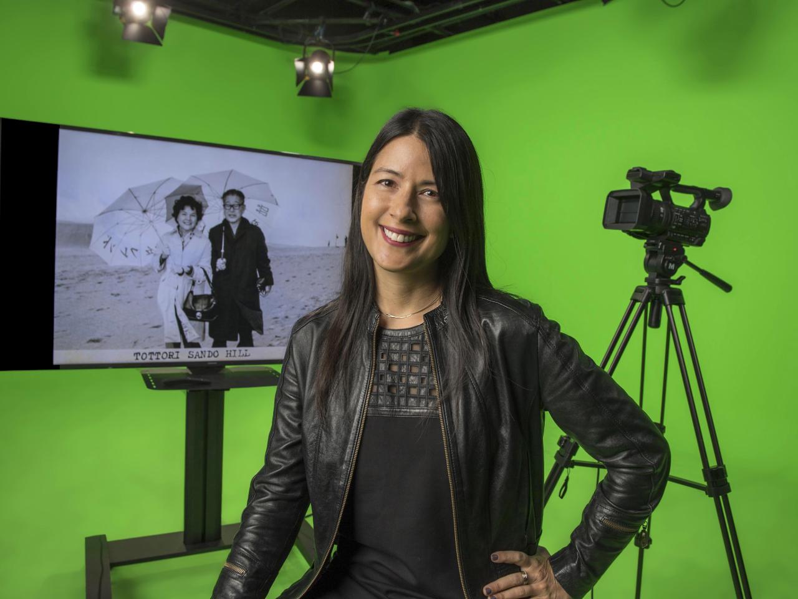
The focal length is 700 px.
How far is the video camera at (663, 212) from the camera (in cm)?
218.0
